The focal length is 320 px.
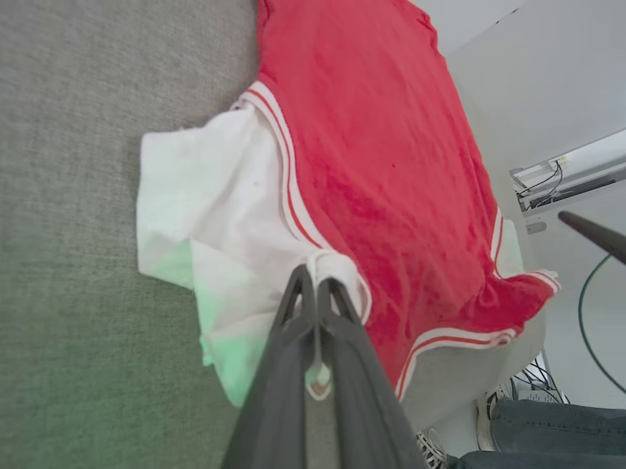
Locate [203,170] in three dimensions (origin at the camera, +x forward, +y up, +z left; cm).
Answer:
(12.2, 2.4, 4.2)

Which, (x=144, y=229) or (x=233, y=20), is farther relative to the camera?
(x=233, y=20)

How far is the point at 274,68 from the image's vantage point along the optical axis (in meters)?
0.156

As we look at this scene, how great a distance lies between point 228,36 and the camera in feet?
0.503

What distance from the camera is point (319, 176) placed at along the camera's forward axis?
0.539ft

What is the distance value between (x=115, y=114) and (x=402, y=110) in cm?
18.5

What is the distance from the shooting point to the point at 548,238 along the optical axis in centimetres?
120.9

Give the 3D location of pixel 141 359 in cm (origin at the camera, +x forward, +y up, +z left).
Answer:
(11.6, -4.5, 6.2)

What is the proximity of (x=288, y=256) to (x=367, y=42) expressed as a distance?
0.555 ft

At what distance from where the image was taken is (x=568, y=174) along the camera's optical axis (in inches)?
59.98

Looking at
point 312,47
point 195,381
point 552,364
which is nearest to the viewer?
point 195,381

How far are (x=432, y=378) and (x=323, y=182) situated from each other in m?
0.178

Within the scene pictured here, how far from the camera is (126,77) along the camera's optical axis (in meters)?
0.121

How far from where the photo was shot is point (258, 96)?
14.6cm

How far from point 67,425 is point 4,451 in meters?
0.016

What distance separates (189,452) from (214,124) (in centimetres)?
13.0

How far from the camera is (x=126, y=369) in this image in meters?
0.112

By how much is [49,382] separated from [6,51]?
107 mm

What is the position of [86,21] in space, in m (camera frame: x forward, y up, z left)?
(0.114, 0.080, 0.084)

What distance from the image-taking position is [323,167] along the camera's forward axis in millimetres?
166

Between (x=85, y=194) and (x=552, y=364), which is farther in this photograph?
(x=552, y=364)

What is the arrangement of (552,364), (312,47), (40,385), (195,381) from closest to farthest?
(40,385)
(195,381)
(312,47)
(552,364)

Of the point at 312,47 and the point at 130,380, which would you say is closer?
the point at 130,380
